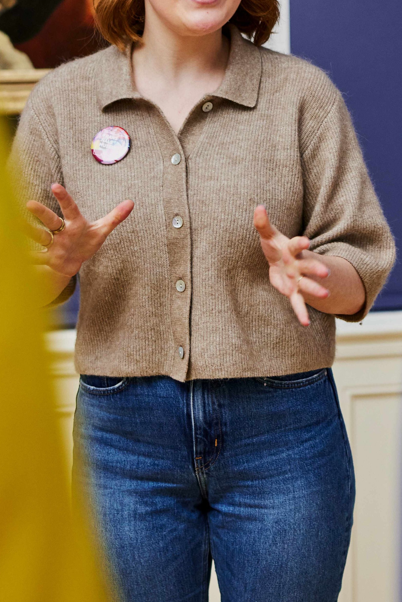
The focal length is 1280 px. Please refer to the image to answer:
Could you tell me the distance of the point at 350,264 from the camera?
6.73 feet

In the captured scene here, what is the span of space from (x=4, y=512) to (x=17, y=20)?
2771 millimetres

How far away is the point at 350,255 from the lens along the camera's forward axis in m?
2.07

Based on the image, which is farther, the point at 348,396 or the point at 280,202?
the point at 348,396

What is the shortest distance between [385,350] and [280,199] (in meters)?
1.36

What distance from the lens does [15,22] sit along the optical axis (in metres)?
3.08

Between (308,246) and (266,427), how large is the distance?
296mm

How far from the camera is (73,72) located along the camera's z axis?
218cm

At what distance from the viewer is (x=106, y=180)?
211cm

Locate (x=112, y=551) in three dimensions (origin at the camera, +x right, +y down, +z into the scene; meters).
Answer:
(-0.14, 0.40, 2.06)

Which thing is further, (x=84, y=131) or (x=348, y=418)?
(x=348, y=418)

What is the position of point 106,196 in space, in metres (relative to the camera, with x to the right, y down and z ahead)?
(-0.15, -0.17, 2.10)

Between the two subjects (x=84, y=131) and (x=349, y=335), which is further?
(x=349, y=335)

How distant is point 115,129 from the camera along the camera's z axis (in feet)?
6.94

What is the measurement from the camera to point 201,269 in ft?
6.73

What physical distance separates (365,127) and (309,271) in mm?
1469

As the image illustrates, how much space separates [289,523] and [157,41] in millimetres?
824

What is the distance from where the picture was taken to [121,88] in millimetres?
2120

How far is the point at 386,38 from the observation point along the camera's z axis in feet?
10.9

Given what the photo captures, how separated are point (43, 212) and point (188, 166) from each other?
278 mm

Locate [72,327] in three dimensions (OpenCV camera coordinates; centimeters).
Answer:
(-32, 7, 323)
